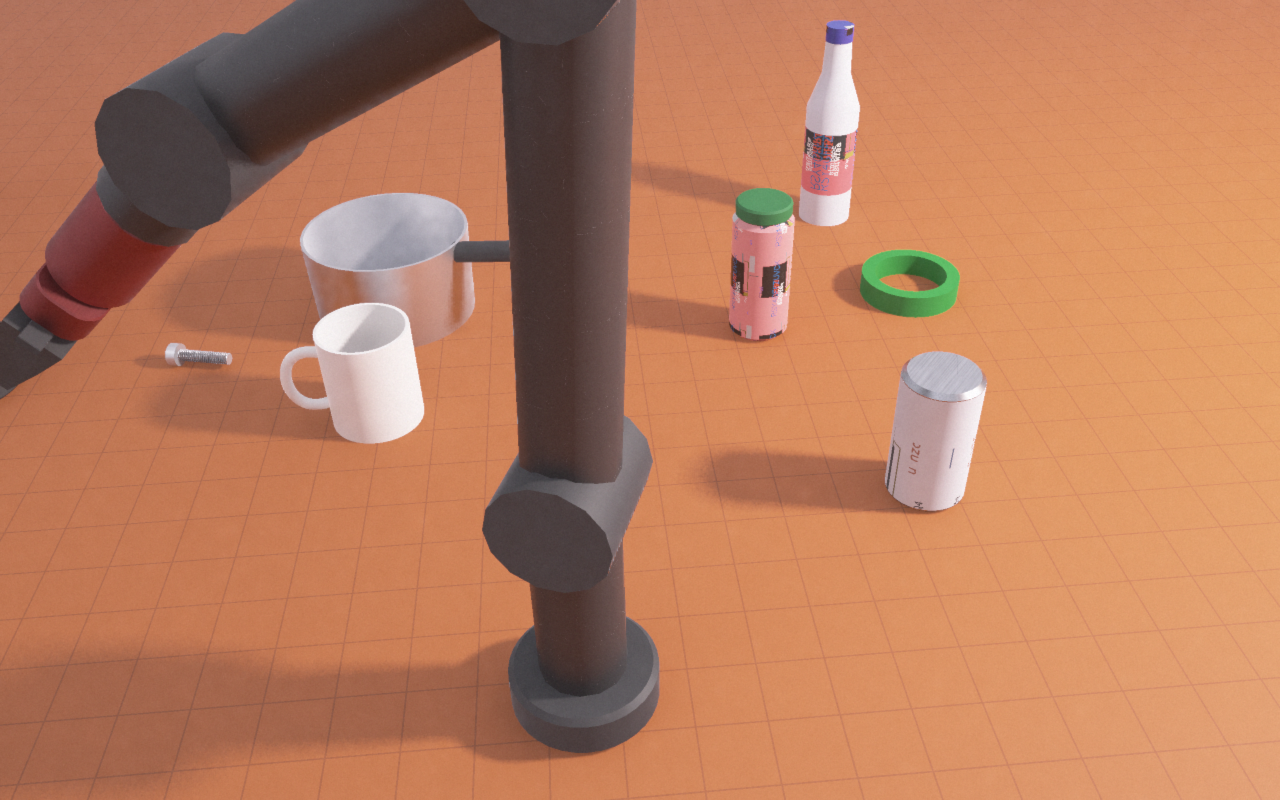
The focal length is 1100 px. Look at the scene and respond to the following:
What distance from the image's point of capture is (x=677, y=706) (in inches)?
30.03

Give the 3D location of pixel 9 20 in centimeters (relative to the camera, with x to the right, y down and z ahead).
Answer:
(-115.7, -69.6, 201.3)

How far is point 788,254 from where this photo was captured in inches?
42.11

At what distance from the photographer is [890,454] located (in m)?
0.915

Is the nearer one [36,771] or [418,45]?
[418,45]

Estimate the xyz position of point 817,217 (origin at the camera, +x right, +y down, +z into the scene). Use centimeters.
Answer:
(21.2, -21.8, 131.4)

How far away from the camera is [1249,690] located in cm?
76.4

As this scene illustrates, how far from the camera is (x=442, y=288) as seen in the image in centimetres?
110.9

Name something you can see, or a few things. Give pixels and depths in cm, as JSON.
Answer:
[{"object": "mug", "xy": [363, 380], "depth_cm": 96.0}, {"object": "bottle", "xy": [830, 133], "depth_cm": 124.8}]

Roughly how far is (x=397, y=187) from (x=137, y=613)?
0.734m

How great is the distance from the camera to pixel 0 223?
136.6cm

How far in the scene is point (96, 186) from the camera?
61.7cm

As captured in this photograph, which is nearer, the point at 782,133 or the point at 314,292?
the point at 314,292

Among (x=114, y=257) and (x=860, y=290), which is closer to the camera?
(x=114, y=257)

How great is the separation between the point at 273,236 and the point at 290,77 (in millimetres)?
848

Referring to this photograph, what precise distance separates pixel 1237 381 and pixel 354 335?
840 millimetres

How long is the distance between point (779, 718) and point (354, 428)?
18.50 inches

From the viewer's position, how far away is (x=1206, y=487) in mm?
932
